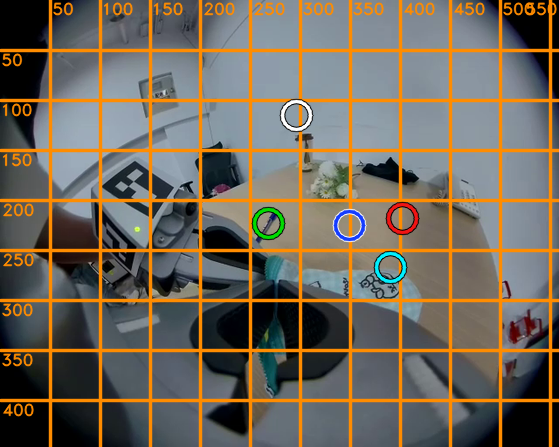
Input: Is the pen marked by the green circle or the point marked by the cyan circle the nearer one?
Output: the point marked by the cyan circle
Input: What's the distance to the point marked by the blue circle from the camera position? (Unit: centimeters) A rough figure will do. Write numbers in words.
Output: thirty centimetres
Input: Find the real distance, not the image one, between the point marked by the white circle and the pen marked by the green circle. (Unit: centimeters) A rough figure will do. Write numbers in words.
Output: eighty-six centimetres
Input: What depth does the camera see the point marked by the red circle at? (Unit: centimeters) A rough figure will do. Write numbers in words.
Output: twenty-eight centimetres
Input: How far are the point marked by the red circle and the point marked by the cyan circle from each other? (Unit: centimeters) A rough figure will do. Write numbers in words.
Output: eighteen centimetres
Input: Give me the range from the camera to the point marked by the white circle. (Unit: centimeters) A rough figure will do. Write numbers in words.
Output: seventy-seven centimetres
